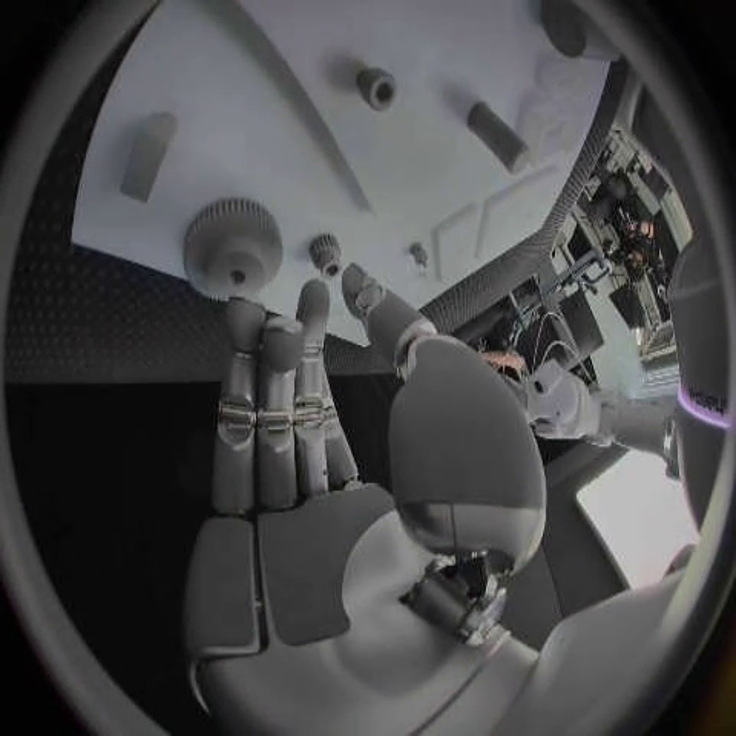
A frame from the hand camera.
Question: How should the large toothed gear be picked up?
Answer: Grip it gently by its opposite edges.

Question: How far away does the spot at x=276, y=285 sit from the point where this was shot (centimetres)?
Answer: 15.7 centimeters

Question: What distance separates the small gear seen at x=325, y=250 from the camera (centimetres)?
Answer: 13.4 centimeters

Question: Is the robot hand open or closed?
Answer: The hand is partly open, with its fingers extended and the thumb apart from them.

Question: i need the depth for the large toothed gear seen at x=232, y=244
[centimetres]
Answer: 9.0 centimeters

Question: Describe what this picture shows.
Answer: A robotic hand with grey finger pads reaches toward gears and other small parts on a pale surface, with another robot hand and equipment off to the right.

